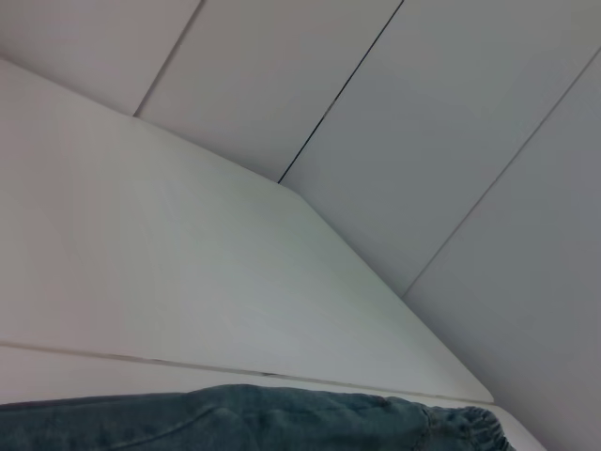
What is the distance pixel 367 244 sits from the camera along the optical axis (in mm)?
1033

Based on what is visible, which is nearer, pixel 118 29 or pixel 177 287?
pixel 177 287

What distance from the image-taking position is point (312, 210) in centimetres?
109.9

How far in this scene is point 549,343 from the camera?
31.35 inches

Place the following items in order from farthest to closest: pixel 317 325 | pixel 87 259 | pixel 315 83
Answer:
1. pixel 315 83
2. pixel 317 325
3. pixel 87 259

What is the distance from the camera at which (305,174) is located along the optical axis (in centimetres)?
114.6

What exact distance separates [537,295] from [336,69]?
1.773 ft

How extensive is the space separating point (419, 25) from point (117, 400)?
92.8 cm

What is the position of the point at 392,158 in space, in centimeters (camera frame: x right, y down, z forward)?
(17.8, -12.8, 103.9)

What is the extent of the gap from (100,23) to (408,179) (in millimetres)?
551

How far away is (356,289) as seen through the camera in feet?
2.712

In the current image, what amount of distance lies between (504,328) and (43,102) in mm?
694

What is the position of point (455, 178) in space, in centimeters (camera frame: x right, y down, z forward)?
(26.8, -8.5, 95.6)

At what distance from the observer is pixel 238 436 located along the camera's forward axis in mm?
354

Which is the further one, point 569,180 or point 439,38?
point 439,38

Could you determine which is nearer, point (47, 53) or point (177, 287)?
point (177, 287)

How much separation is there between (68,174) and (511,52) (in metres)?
0.724

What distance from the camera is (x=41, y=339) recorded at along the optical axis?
0.345 metres

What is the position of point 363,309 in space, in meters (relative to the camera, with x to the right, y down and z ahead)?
(0.093, 0.109, 0.771)

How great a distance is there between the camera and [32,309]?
14.30 inches

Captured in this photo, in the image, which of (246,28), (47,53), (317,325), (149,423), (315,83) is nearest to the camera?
(149,423)

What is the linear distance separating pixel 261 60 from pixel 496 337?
579 mm

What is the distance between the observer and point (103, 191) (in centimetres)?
58.3
